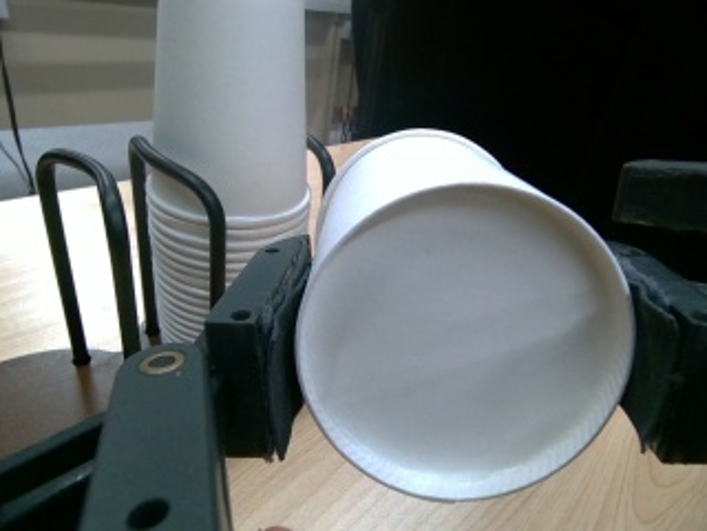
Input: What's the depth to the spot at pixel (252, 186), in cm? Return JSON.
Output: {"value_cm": 21}
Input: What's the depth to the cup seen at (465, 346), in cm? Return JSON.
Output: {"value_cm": 8}
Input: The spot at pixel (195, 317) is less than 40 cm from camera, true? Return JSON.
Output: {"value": true}
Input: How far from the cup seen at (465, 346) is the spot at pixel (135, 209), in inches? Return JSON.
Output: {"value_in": 8}
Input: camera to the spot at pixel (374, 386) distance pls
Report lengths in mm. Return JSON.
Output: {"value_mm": 86}
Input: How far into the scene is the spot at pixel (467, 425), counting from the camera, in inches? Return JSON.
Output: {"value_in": 3}
